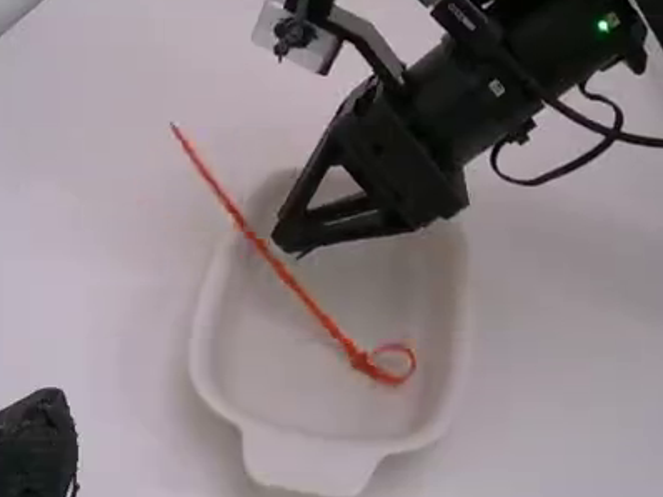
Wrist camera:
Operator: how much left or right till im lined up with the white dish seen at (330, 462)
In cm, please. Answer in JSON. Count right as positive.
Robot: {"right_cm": -2.7}
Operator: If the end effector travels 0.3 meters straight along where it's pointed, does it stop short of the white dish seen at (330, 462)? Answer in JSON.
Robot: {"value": false}
